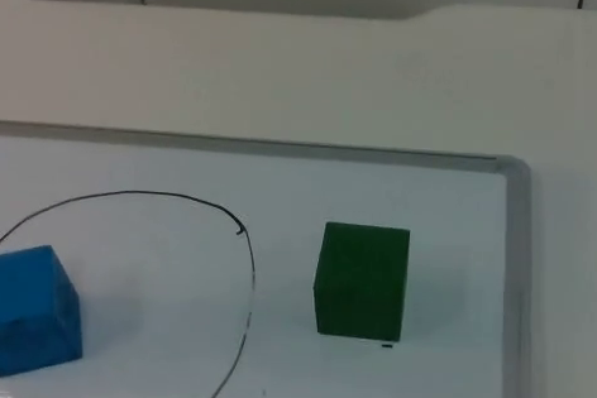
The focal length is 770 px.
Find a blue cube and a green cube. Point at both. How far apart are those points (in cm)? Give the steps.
Blue cube: at (20, 310), depth ~ 40.9 cm
Green cube: at (362, 282), depth ~ 41.8 cm
Gap across the image ~ 18.0 cm
Depth gap = 41.8 - 40.9 = 0.9 cm
Distance = sqrt(gap across the image**2 + depth gap**2) = sqrt(18.0**2 + 0.9**2) = 18.0 cm
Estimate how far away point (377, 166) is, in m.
0.542
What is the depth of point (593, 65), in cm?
60.8
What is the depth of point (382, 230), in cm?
44.0
